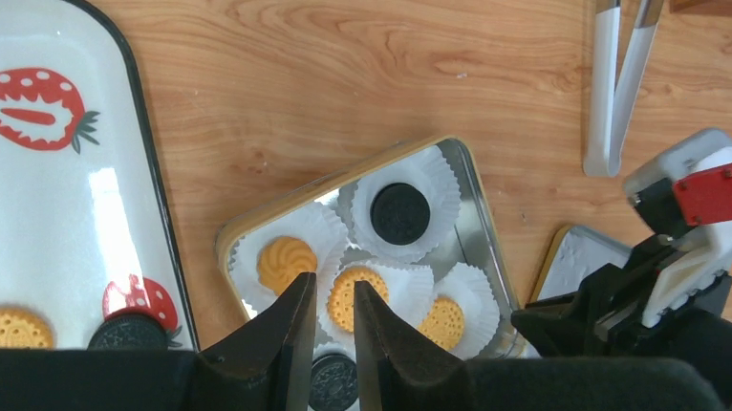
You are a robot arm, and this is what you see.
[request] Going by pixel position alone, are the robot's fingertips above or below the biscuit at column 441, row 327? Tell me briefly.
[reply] The robot's fingertips appear above the biscuit at column 441, row 327 in the image.
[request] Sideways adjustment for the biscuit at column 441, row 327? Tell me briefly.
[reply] 0.088 metres to the right or so.
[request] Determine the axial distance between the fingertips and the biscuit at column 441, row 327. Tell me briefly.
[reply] 0.081 metres.
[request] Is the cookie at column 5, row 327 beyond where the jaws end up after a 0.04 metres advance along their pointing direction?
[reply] no
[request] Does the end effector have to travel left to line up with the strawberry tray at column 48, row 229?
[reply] yes
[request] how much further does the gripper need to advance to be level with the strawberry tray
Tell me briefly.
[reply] Estimated 0.074 metres.
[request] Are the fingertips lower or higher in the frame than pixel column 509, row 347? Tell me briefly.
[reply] In the frame, the fingertips appear higher than pixel column 509, row 347.
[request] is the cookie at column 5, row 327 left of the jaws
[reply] yes
